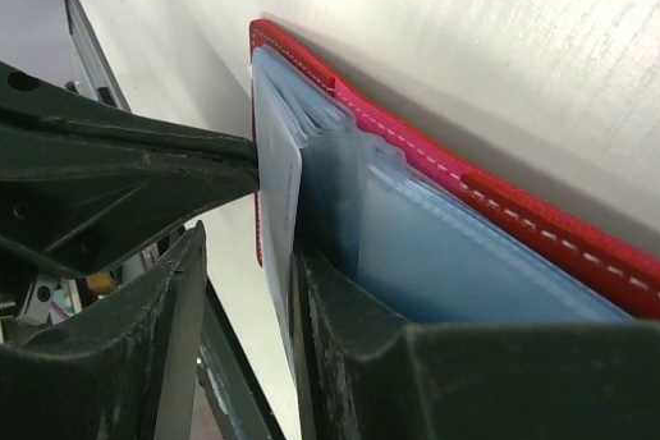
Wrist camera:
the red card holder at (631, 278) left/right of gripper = right
